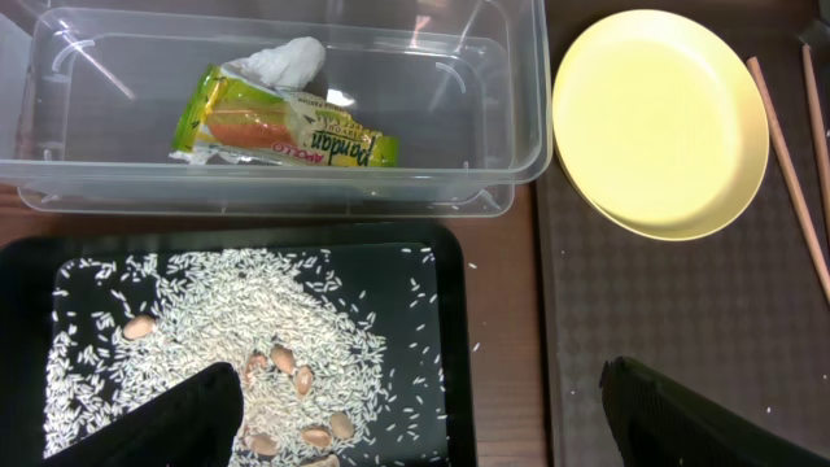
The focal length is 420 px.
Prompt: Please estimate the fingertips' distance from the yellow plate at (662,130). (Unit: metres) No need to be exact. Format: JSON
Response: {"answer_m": 0.34}

